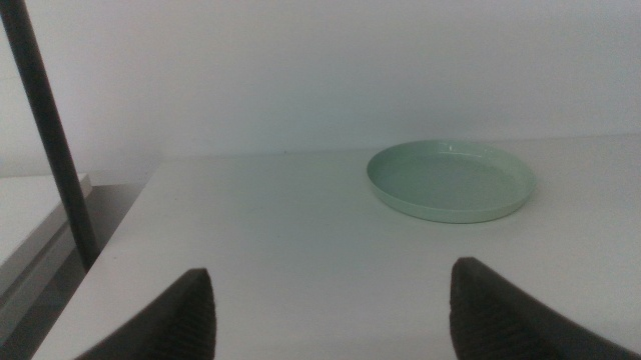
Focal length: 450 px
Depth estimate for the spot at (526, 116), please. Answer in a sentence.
Its depth is about 64.8cm.
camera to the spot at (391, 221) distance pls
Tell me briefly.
48.0cm.
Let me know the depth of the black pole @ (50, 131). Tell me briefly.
About 37.7cm from the camera.
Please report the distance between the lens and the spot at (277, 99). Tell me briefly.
62.4cm or so.
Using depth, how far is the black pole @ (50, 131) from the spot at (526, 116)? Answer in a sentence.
That's roughly 58.5cm.
